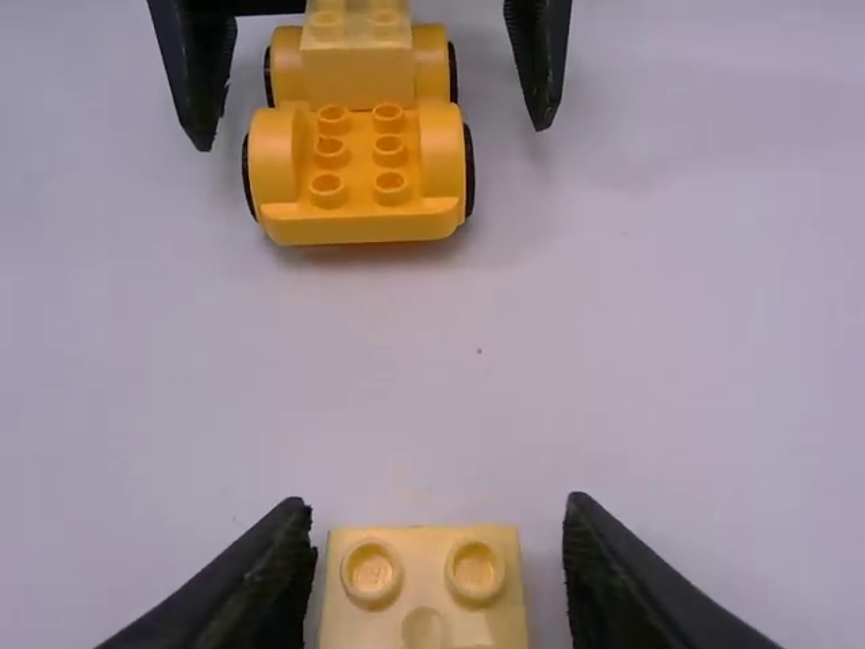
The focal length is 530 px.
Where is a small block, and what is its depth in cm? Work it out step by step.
Position in the image: (422, 583)
Opposite edges: (325, 586), (522, 586)
Apparent size = 522 − 325 = 197 px
True size ≈ 3.1 cm
Depth = focal length × true size ÷ apparent size = 530 × 3.1 ÷ 197 = 8.3 cm
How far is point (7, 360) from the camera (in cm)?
13.0
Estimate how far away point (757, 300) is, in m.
0.14
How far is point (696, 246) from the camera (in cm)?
15.7
